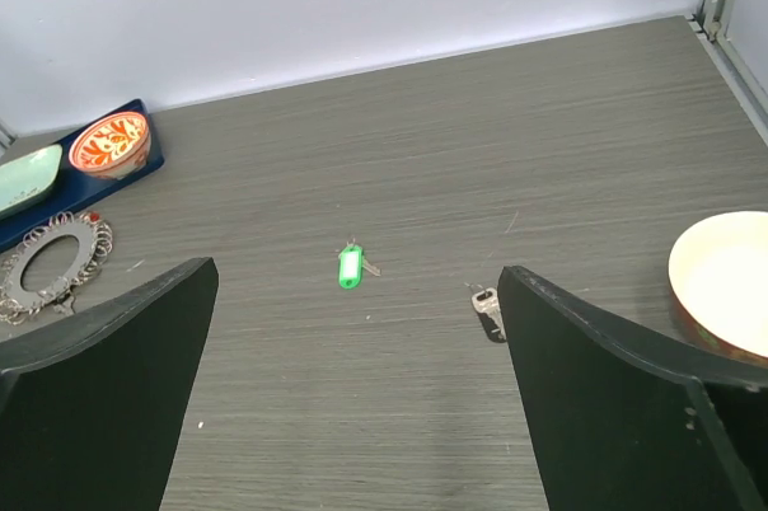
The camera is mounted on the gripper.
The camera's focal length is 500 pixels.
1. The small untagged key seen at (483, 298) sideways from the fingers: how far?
10.6cm to the right
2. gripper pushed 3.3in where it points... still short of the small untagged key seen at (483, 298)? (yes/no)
yes
